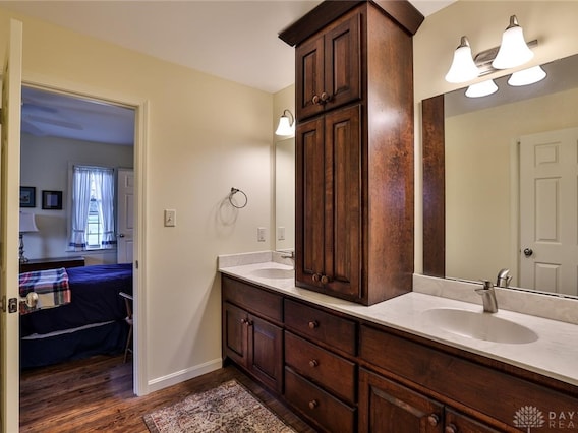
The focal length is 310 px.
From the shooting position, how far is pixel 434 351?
1.14 meters

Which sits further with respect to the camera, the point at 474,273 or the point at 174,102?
the point at 174,102

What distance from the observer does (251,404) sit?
6.68 feet

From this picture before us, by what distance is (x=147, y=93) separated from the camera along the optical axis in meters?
2.22

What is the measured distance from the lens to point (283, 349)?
1872 mm

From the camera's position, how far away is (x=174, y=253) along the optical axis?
7.65 feet

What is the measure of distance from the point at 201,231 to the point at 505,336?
2.03m

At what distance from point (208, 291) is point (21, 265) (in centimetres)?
316

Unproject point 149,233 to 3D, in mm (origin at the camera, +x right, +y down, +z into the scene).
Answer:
(-977, 117, 2210)

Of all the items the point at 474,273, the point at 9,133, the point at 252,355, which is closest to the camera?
the point at 9,133

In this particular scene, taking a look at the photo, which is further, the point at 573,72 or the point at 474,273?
the point at 474,273

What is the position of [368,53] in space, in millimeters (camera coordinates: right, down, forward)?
(398, -809, 1515)

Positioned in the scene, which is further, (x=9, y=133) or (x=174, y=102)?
(x=174, y=102)

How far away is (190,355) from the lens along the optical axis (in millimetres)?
2410

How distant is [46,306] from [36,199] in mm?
2672

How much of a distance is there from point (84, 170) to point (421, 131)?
193 inches

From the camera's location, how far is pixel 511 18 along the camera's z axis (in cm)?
133

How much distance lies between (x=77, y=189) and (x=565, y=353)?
18.3 feet

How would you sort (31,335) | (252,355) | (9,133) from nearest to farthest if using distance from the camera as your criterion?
(9,133)
(252,355)
(31,335)

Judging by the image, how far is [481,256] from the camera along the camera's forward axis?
155 cm

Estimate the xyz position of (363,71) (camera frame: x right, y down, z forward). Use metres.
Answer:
(0.37, -0.72, 1.52)

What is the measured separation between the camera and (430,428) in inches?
44.9

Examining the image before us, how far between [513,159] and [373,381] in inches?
48.4
